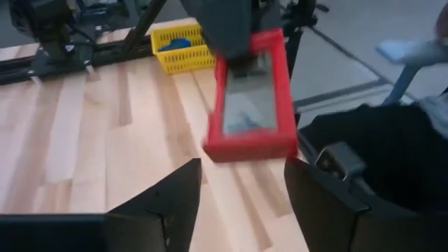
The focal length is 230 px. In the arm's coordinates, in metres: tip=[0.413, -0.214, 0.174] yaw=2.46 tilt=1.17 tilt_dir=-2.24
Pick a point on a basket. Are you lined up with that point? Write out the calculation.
Basket: pixel (183, 59)
Spot straight below the gripper: (246, 167)
Gap right in the picture ≈ -0.103 m
Gap up in the picture ≈ 0.373 m
Picture right, in the arm's axes = (cos(yaw), sin(yaw)) = (cos(2.46), sin(2.46)) = (-0.777, 0.630)
Picture up, in the arm's axes = (-sin(yaw), cos(yaw)) = (-0.630, -0.777)
Move = gap right · picture right + gap up · picture up = -0.103 · (-0.777, 0.630) + 0.373 · (-0.630, -0.777) = (-0.155, -0.355) m
Target = tip + move = (0.413, -0.214) + (-0.155, -0.355) = (0.258, -0.569) m
Distance to move = √((-0.155)² + (-0.355)²) = 0.387 m
Lined up (within 0.02 m)? 0.387 ≥ 0.02, so no
